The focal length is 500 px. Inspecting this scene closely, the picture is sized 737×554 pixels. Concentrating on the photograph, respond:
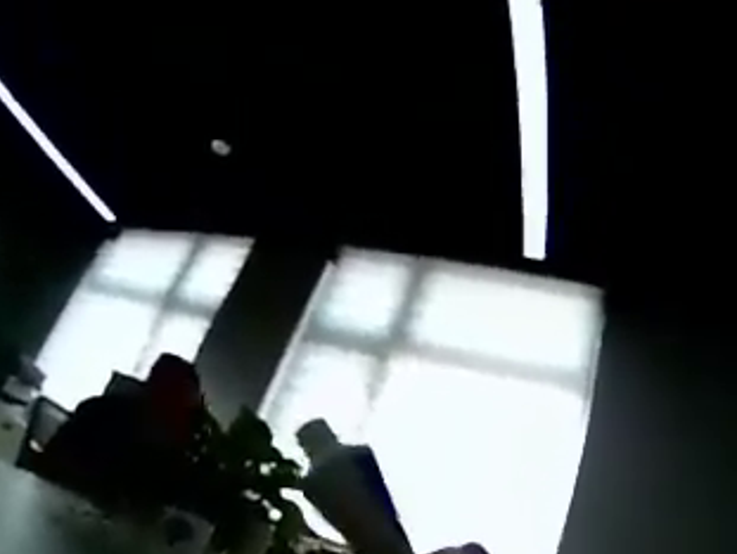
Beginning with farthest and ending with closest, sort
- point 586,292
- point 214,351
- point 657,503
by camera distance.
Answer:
1. point 214,351
2. point 586,292
3. point 657,503

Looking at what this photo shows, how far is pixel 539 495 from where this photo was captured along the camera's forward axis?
2.209 metres

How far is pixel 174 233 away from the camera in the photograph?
420.3 cm

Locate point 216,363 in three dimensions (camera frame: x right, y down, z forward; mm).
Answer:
(-1021, 563, 3197)

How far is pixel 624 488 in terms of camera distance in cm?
207.5

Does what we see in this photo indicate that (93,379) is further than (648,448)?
Yes

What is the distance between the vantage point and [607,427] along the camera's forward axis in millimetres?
2301

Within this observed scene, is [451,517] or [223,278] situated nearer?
[451,517]

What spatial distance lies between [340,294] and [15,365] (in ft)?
7.711

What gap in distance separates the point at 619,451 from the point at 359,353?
161.6 cm

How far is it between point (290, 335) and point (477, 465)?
145.2 cm

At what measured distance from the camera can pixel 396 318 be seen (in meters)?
3.073

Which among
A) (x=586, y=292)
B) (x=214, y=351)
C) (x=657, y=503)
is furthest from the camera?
(x=214, y=351)

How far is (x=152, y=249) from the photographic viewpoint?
414.4 cm

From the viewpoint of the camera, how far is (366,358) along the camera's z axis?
295.7 cm

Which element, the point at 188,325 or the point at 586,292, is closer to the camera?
the point at 586,292

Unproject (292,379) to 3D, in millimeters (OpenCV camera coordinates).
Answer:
(-469, 630, 2994)

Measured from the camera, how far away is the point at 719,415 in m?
2.097

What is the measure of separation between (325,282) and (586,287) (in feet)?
5.618

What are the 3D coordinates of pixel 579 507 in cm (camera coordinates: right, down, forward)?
(106.0, 109.9, 210.0)

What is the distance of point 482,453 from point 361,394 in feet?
2.576

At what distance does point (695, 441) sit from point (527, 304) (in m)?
1.291

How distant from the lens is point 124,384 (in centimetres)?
294.9
